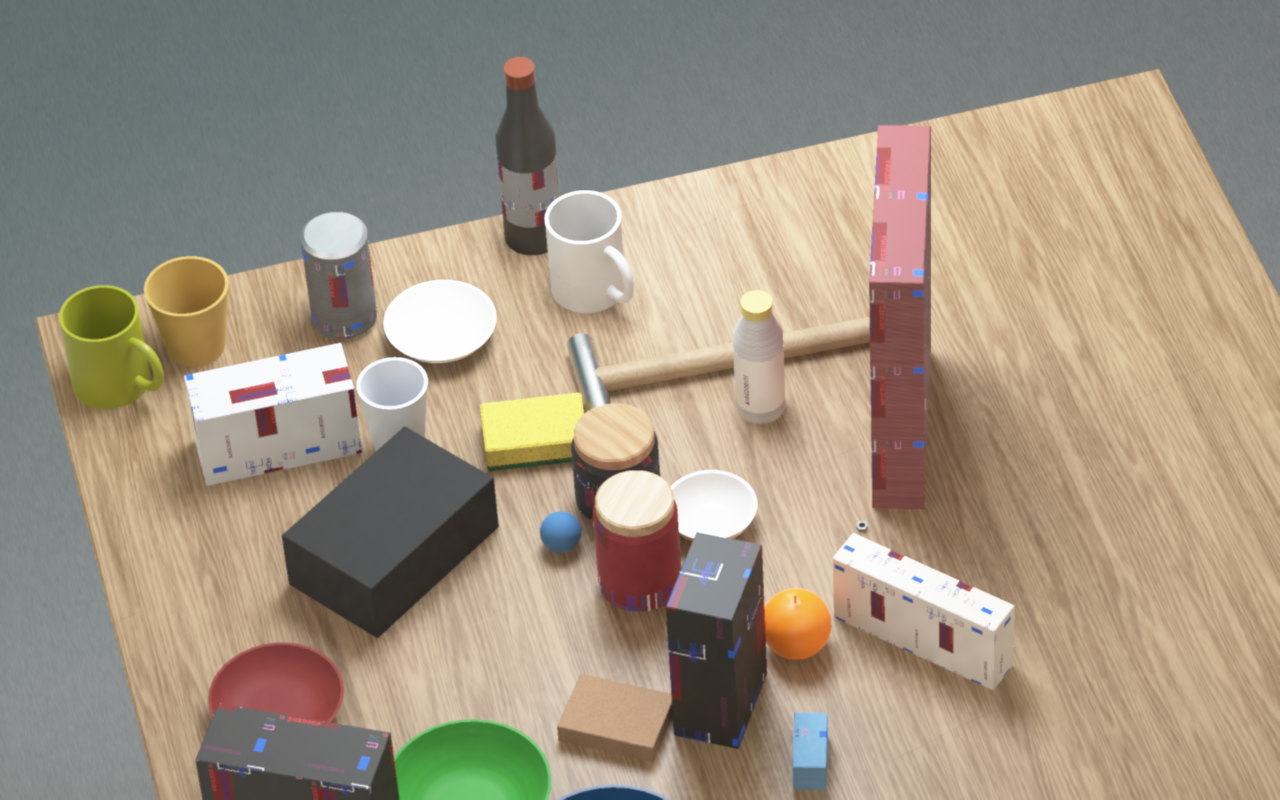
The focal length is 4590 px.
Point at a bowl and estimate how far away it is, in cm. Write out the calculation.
Pixel: (280, 682)
Opposite edges: (214, 678), (343, 683)
Size in pixels = sqrt((343 - 214)**2 + (683 - 678)**2) = 129 px
Physical size ~ 12.2 cm
Distance from the camera = focal length * physical size / size in pixels = 4590 * 12.2 / 129 = 434.1 cm
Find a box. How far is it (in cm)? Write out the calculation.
Pixel: (390, 531)
Opposite edges: (315, 600), (465, 461)
Size in pixels = sqrt((465 - 315)**2 + (600 - 461)**2) = 205 px
Physical size ~ 19.5 cm
Distance from the camera = focal length * physical size / size in pixels = 4590 * 19.5 / 205 = 436.6 cm
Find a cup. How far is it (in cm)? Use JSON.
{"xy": [393, 398], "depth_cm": 447.2}
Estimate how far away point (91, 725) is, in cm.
530.6
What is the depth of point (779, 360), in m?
4.438
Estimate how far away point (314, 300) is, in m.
4.562
